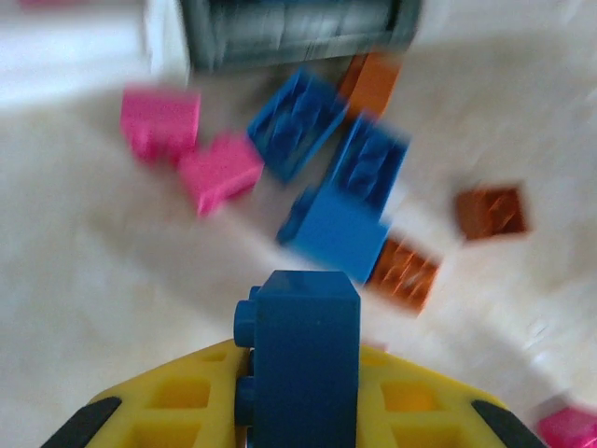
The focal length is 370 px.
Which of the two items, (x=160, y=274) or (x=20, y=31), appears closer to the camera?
(x=20, y=31)

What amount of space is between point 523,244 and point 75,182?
0.845 feet

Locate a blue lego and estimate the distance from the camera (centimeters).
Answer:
(304, 351), 6.7 centimeters

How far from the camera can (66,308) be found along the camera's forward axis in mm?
163

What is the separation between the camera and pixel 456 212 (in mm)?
221

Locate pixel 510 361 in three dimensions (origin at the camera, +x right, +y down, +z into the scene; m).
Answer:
(0.128, 0.079, 0.213)

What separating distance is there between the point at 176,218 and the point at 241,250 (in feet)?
0.116

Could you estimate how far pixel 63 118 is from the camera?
0.176 metres

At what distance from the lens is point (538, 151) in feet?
0.806

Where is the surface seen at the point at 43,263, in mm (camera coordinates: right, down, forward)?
(-112, 16, 164)

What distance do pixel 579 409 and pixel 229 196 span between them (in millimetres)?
233

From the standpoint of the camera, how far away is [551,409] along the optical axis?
0.214m

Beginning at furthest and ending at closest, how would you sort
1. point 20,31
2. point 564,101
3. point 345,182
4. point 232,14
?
point 564,101
point 345,182
point 232,14
point 20,31

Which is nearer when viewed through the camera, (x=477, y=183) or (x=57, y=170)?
(x=57, y=170)

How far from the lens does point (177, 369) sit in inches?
2.97

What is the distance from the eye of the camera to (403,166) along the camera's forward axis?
218 mm

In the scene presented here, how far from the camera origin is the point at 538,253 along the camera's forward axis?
23.1 centimetres

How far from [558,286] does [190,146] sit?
0.236 meters
